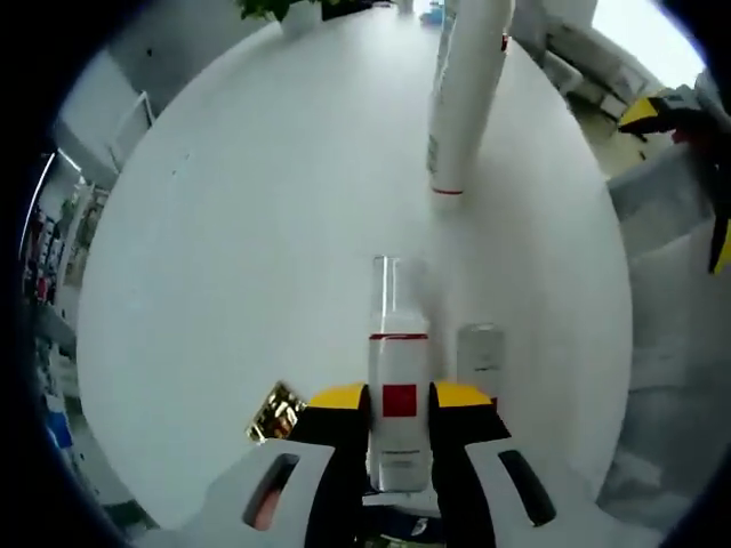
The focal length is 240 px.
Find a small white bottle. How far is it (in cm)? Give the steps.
Location: (400, 377)
Opposite edges: (369, 374), (430, 374)
Size in pixels = 430 - 369 = 61 px
Physical size ~ 2.8 cm
Distance from the camera = focal length * physical size / size in pixels = 240 * 2.8 / 61 = 11.0 cm
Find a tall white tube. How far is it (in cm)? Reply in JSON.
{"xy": [452, 125], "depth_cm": 9.4}
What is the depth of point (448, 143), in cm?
10.7
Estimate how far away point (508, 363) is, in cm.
15.1
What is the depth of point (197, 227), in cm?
20.3
